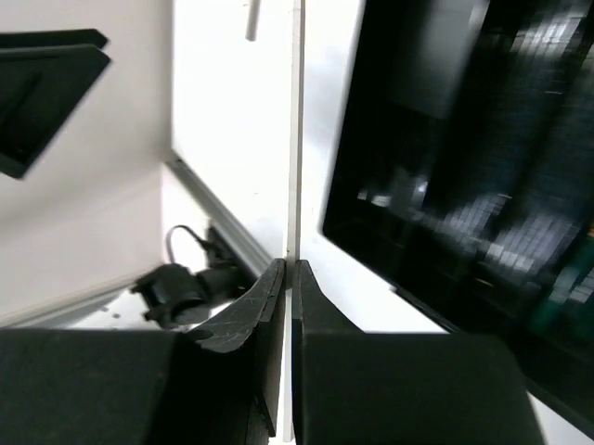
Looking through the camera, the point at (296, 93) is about 13.2 centimetres away.
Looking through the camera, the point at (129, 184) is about 70.0 centimetres away.
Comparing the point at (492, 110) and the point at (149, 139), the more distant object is the point at (149, 139).
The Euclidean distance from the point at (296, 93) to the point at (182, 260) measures 70.2 centimetres.
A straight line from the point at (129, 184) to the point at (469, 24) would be 64.7 centimetres long.
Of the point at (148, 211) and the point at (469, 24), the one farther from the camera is the point at (148, 211).
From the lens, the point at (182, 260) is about 77.2 centimetres away.
